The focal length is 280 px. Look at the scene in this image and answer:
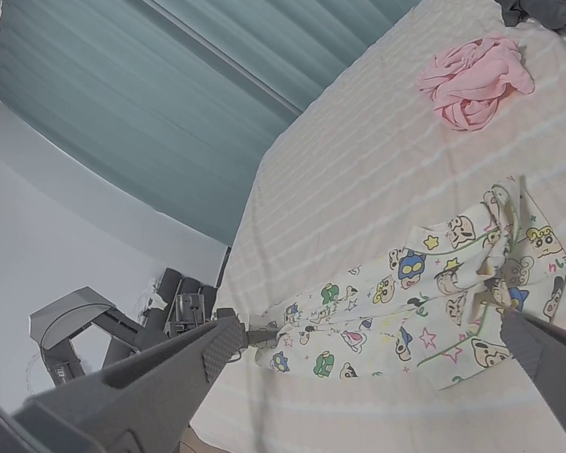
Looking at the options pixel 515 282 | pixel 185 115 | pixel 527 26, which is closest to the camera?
pixel 515 282

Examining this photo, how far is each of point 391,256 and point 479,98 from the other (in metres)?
0.301

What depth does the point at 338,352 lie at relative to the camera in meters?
0.434

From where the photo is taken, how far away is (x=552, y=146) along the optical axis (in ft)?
0.767

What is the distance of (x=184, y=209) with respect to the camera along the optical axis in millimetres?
2580

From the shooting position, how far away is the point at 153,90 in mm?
1732

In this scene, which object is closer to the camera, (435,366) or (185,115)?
(435,366)

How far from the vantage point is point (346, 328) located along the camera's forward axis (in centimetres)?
43.2

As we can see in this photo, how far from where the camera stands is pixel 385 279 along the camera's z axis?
1.306 ft

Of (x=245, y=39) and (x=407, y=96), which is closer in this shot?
(x=407, y=96)

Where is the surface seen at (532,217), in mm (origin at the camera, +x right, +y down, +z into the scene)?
(285, 0, 239)

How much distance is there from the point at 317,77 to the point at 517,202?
1.515 meters

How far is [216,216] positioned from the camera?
2586mm

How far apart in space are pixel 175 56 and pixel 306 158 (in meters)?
1.200

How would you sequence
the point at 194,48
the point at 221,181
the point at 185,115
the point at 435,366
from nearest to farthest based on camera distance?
the point at 435,366 < the point at 194,48 < the point at 185,115 < the point at 221,181

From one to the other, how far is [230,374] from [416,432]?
0.601m

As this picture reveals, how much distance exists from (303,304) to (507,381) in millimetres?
421

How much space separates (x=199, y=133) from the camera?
1.939m

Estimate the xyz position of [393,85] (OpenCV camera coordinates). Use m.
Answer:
(0.307, -0.409, 0.698)

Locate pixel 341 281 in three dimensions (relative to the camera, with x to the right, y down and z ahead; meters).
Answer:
(0.106, 0.104, 0.513)

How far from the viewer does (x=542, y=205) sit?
0.756 ft

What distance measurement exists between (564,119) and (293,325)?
1.921 feet
